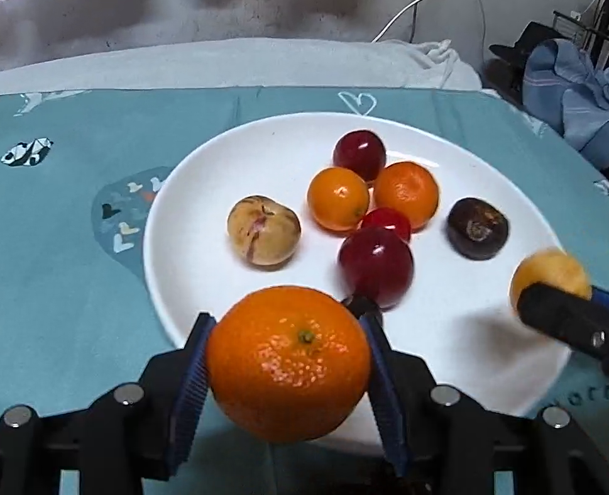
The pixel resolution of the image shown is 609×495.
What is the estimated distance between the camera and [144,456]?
6.3 cm

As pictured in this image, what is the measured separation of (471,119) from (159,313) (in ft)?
1.172

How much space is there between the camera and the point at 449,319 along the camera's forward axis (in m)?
0.207

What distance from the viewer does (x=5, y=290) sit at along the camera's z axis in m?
0.179

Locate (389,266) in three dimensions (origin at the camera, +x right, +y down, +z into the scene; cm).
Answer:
(4.2, 1.0, 18.6)

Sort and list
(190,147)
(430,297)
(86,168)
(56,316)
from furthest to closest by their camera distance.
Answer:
(190,147) → (86,168) → (430,297) → (56,316)

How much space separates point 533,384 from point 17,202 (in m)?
0.344

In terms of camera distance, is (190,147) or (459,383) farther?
(190,147)

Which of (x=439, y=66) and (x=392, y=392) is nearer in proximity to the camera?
(x=392, y=392)

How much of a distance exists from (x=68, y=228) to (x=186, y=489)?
0.178 m

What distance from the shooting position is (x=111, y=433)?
6.3 centimetres

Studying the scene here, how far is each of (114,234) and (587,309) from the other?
0.811 ft

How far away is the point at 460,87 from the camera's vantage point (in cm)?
43.1

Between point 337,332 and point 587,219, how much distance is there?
30.7 cm

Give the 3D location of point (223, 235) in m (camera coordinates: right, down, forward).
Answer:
(-0.048, -0.007, 0.228)

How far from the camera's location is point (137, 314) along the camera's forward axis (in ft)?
0.609

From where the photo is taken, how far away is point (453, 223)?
0.238 m

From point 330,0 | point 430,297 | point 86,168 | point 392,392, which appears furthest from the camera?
point 330,0

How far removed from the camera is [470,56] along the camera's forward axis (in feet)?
3.550

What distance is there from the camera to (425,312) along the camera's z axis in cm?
20.9

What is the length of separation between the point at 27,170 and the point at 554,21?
1.526m

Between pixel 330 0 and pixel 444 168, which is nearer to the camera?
pixel 444 168

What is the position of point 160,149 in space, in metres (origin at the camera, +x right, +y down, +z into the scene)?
(-0.116, -0.079, 0.290)
